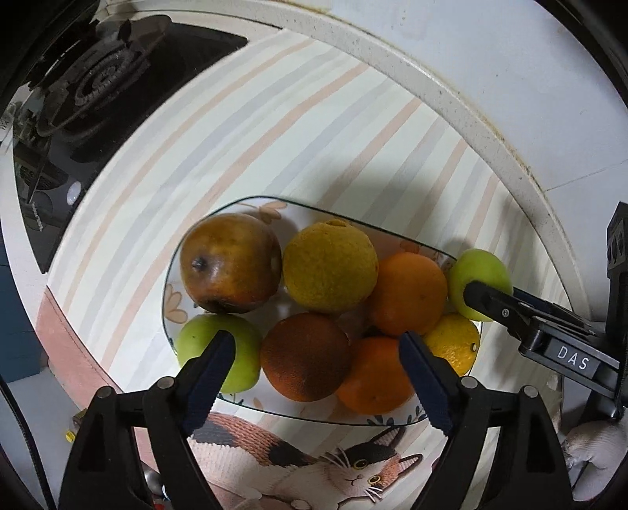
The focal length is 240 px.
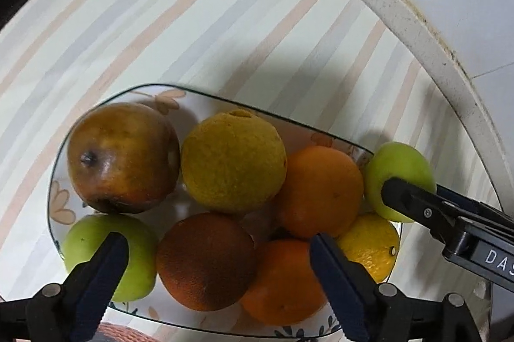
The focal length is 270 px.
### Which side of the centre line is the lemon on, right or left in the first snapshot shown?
right

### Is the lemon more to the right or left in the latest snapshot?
right

